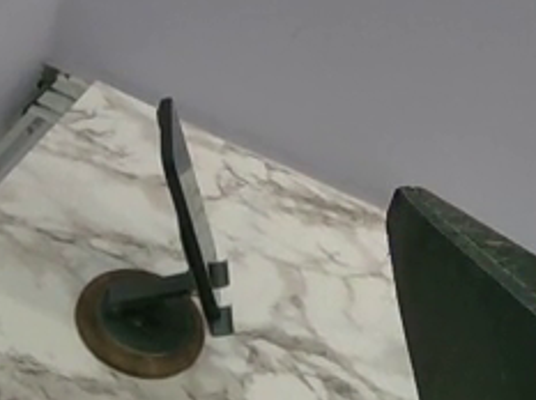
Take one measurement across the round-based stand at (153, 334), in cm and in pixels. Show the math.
Physical size ~ 9.2 cm
Edges: (85, 288), (193, 362)
Size in the image = sqrt((193 - 85)**2 + (362 - 288)**2) = 131 px
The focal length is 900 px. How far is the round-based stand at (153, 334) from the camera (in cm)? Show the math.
Distance from the camera = focal length * physical size / size in the image = 900 * 9.2 / 131 = 63.2 cm
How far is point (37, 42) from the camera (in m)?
0.84
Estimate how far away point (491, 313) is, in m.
0.10
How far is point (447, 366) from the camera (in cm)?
11.9
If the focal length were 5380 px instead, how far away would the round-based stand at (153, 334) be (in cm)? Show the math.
Distance from the camera = focal length * physical size / size in the image = 5380 * 9.2 / 131 = 377.8 cm
